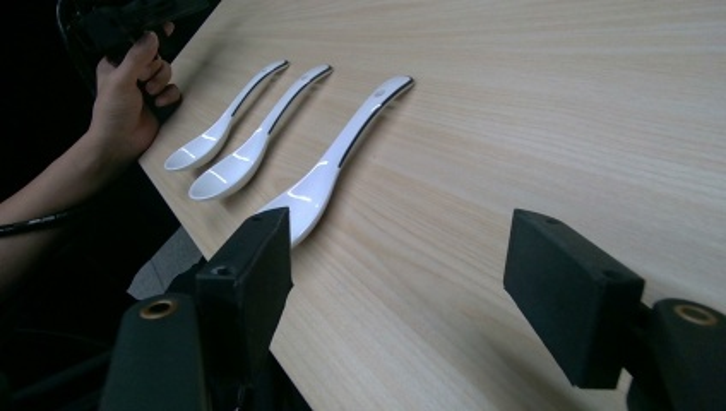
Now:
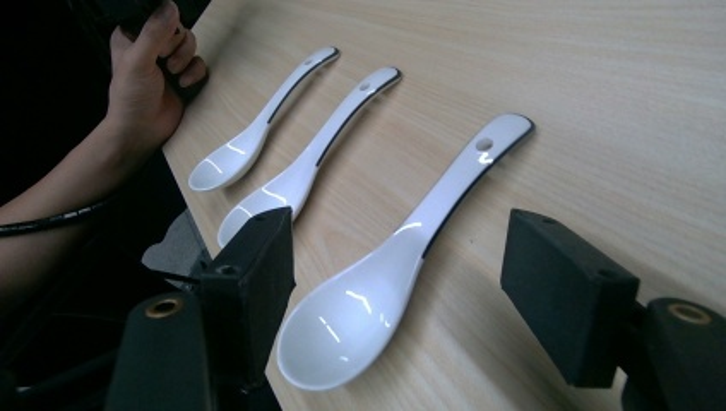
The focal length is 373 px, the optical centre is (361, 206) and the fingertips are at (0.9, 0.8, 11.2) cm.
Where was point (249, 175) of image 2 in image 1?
[217, 158]
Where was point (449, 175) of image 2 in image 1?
[354, 118]
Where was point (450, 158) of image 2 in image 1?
[357, 108]
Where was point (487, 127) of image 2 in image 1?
[382, 84]
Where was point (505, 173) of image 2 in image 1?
[395, 112]
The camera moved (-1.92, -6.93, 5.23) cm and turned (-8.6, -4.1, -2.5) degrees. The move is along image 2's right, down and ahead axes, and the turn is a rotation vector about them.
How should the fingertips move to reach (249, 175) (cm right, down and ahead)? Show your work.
Same point in image 1: (217, 158)
Lens distortion: small
Corrected for the turn = (217, 158) rotated by (8.6, 4.1, 2.5) degrees = (246, 96)
Parallax in y = 96 - 175 = -79 px
Pixels from centre = 96 - 206 = -110 px
Depth = (focal length * move down - pixels from centre * move ahead) / parallax = (373 * (-6.93) - (-110) * 5.23) / (-79) = (-2584.89 - (-575.3)) / (-79) = -2009.59 / (-79) = 25.4 cm
Right of the camera = (x - centre x) * depth / focal length = (249 - 361) * 25.4 / 373 = -7.6 cm
Down from the camera = (y - centre y) * depth / focal length = (175 - 206) * 25.4 / 373 = -2.1 cm
Offset = (right, down, depth) - fingertips = (-7.6, -2.1, 25.4) - (0.9, 0.8, 11.2) = (-8.5, -2.9, 14.2) cm
Would closing now pinch that exact spot? no
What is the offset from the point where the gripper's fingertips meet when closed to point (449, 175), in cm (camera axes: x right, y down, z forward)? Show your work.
Same point in image 1: (354, 118)
Lens distortion: small
Corrected for the turn = (354, 118) rotated by (8.6, 4.1, 2.5) degrees = (386, 56)
Parallax in y = 56 - 175 = -119 px
Pixels from centre = 56 - 206 = -150 px
Depth = (focal length * move down - pixels from centre * move ahead) / parallax = (373 * (-6.93) - (-150) * 5.23) / (-119) = (-2584.89 - (-784.5)) / (-119) = -1800.39 / (-119) = 15.1 cm
Right of the camera = (x - centre x) * depth / focal length = (449 - 361) * 15.1 / 373 = 3.6 cm
Down from the camera = (y - centre y) * depth / focal length = (175 - 206) * 15.1 / 373 = -1.3 cm
Offset = (right, down, depth) - fingertips = (3.6, -1.3, 15.1) - (0.9, 0.8, 11.2) = (2.7, -2.1, 3.9) cm
Would closing now pinch that exact spot? no
